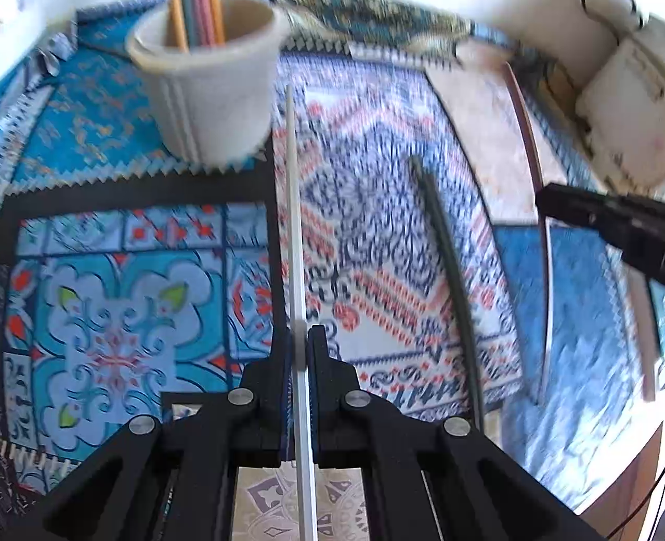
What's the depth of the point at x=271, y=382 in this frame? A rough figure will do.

0.09 m

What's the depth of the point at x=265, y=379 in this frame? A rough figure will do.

0.09 m

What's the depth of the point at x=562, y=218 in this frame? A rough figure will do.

0.14 m

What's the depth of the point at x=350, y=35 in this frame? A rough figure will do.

0.30 m

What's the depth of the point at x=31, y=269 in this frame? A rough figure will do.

0.15 m

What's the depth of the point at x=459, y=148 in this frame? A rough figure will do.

0.26 m

